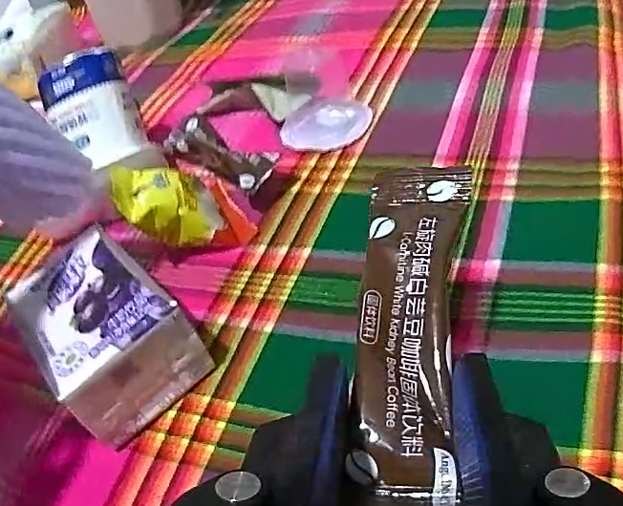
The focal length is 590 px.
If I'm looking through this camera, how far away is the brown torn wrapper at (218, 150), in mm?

284 millimeters

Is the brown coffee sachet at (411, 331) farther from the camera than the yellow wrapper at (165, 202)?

No

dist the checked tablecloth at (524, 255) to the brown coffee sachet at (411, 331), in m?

0.101 meters

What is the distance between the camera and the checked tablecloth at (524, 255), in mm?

209 millimeters

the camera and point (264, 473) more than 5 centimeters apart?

Yes

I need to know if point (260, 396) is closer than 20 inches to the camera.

Yes

